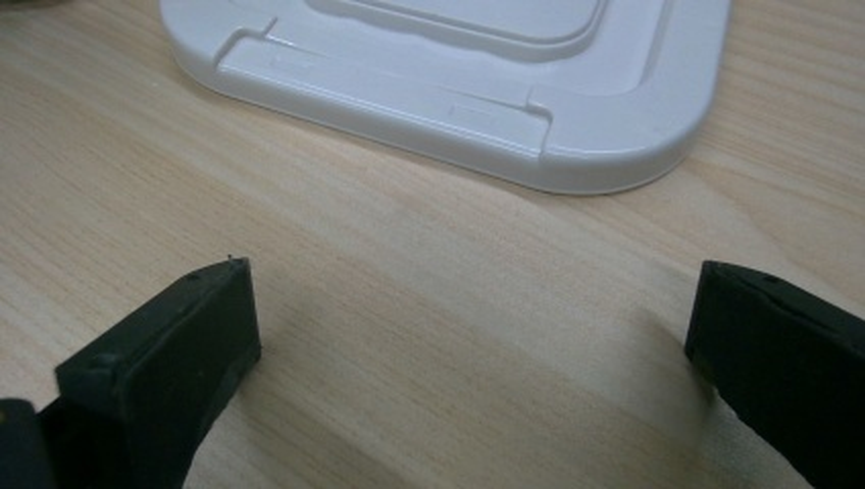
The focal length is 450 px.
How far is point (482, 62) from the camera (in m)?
0.129
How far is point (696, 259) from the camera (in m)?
0.106
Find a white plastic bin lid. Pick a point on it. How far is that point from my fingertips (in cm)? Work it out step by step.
Where the fingertips would meet: pixel (466, 270), depth: about 11.2 cm
White plastic bin lid: pixel (547, 92), depth: about 11.4 cm
Ahead = object depth - fingertip depth = 11.4 - 11.2 = 0.2 cm
Right of the fingertips: about 2.1 cm
Down from the fingertips: about -4.6 cm
Total distance = sqrt(ahead^2 + right^2 + down^2) = sqrt(0.2^2 + 2.1^2 + (-4.6)^2) = 5.1 cm
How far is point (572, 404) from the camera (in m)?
0.091
